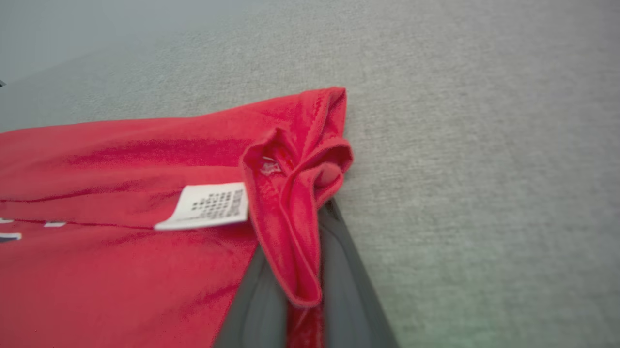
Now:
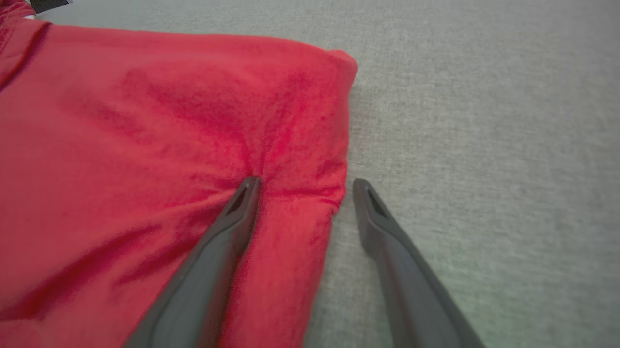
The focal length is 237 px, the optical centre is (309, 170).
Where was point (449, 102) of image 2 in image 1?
[254, 92]
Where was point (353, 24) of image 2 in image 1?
[201, 51]
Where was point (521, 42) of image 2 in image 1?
[325, 30]
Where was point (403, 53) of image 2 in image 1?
[232, 64]
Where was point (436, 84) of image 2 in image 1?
[248, 81]
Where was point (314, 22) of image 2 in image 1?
[173, 57]
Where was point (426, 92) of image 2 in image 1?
[240, 89]
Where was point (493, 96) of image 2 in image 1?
[287, 79]
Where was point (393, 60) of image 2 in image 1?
[222, 71]
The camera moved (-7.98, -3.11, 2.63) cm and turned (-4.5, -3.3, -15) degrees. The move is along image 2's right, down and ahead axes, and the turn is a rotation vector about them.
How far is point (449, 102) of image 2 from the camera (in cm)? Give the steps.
In image 1: (254, 92)
Lens distortion: small
Corrected for the turn = (254, 92) rotated by (4.5, 3.3, 15) degrees = (291, 62)
Parallax in x = 291 - 449 = -158 px
Pixels from centre = 291 - 309 = -18 px
Depth = (focal length × move right - pixels from centre × move ahead) / parallax = (237 × (-7.98) - (-18) × 2.63) / (-158) = (-1891.26 - (-47.34)) / (-158) = -1843.92 / (-158) = 11.7 cm
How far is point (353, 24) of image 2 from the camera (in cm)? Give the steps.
In image 1: (201, 51)
Lens distortion: small
Corrected for the turn = (201, 51) rotated by (4.5, 3.3, 15) degrees = (250, 6)
Parallax in x = 250 - 353 = -103 px
Pixels from centre = 250 - 309 = -59 px
Depth = (focal length × move right - pixels from centre × move ahead) / parallax = (237 × (-7.98) - (-59) × 2.63) / (-103) = (-1891.26 - (-155.17)) / (-103) = -1736.09 / (-103) = 16.9 cm
